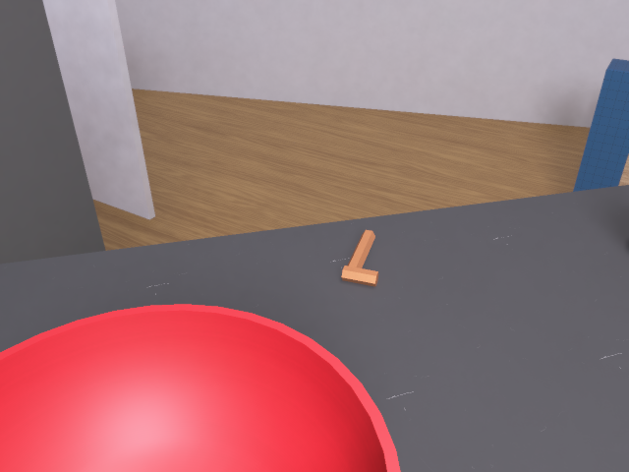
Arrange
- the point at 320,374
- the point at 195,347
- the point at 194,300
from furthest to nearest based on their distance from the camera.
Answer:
the point at 194,300, the point at 195,347, the point at 320,374

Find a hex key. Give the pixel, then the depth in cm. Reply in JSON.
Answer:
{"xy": [358, 262], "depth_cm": 27.5}

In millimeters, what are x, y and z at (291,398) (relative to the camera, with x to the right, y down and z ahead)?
(-7, 50, 175)

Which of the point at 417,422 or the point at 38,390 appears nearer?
the point at 38,390

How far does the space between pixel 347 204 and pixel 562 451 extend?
2.593 m

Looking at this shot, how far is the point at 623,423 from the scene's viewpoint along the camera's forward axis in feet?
0.664

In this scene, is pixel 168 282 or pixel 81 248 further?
pixel 81 248

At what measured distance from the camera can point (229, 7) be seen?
372.4cm

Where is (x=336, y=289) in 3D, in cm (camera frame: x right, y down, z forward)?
(1.0, 2.5, 26.7)

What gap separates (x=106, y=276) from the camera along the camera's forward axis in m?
0.277

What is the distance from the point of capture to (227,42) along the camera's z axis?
3856 millimetres

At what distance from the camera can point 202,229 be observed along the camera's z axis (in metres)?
2.590

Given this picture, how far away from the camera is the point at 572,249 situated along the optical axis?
29.4 centimetres

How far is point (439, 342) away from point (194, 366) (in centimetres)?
10.5

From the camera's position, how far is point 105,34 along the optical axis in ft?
7.305

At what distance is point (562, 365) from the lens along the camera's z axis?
226 millimetres

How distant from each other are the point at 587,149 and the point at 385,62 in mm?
1682

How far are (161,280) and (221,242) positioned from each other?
4.1 centimetres
